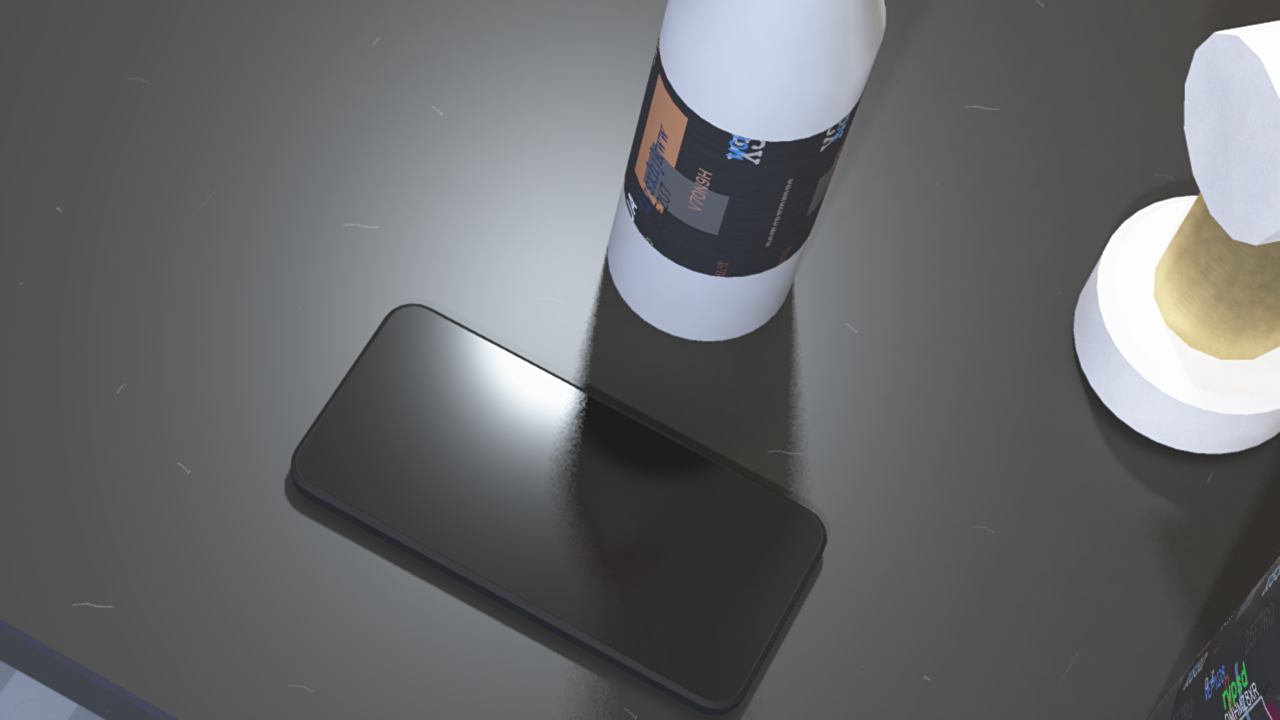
Input: Is the spot at pixel (1180, 84) less than 200 cm out from the lens?
A: No
B: Yes
Output: B
Input: The spot at pixel (805, 310): more than 200 cm from the lens or not?
A: Yes
B: No
Output: B
Input: Taking depth into account, what's the distance between the spot at pixel (859, 121) and the spot at pixel (749, 314)?
A: 37.3 cm
B: 9.5 cm
C: 18.8 cm
Output: B
Input: Tell me the distance between the spot at pixel (811, 117) and the spot at pixel (512, 570).
A: 4.2 cm
B: 8.2 cm
C: 16.2 cm
D: 2.1 cm
Output: C
Input: What's the range from the camera to the spot at pixel (811, 117)?
A: 36.4 cm
B: 75.4 cm
Output: B
Input: Tell me how far into the scene the spot at pixel (859, 121) sits, measured from the camera.
A: 194.1 cm
B: 90.9 cm
C: 42.6 cm
Output: B
Input: From the spot at pixel (1180, 84), how far is the spot at pixel (805, 310)?
A: 28.5 cm
B: 16.6 cm
Output: B
Input: How far into the scene is the spot at pixel (512, 570), counting from the camera?
A: 80.5 cm
B: 46.7 cm
Output: A
